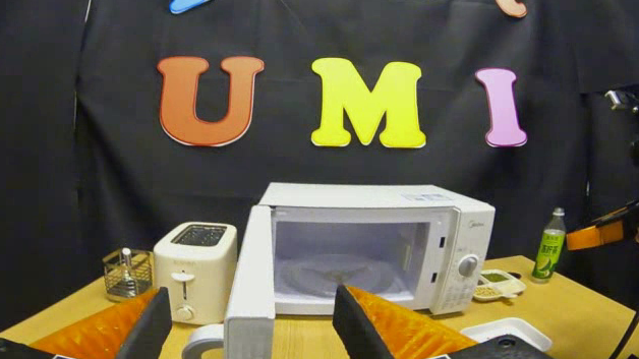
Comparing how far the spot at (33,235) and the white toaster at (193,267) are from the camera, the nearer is the white toaster at (193,267).
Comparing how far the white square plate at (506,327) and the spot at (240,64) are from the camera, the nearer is the white square plate at (506,327).
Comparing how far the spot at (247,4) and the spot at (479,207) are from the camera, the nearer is the spot at (479,207).
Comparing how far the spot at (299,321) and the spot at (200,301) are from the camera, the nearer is the spot at (200,301).
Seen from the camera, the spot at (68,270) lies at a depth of 732mm.
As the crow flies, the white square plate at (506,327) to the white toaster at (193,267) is 563mm.
